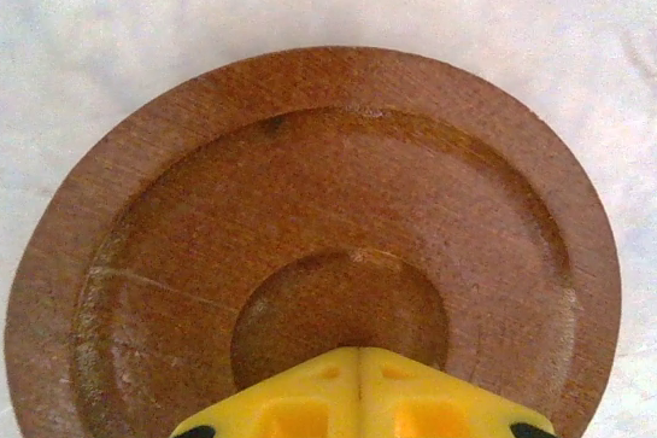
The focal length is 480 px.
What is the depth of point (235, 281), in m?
0.083
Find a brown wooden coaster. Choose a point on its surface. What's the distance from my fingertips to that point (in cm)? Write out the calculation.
Where the fingertips would meet: at (359, 373), depth ≈ 9.3 cm
Brown wooden coaster: at (315, 205), depth ≈ 8.1 cm
Forward = object depth - fingertip depth = 8.1 - 9.3 = -1.2 cm
Right of the fingertips ≈ -0.8 cm
Down from the fingertips ≈ -3.3 cm
Straight-line distance = sqrt(forward^2 + right^2 + down^2) = sqrt((-1.2)^2 + (-0.8)^2 + (-3.3)^2) = 3.6 cm
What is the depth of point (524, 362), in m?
0.092
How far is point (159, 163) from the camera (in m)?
0.074
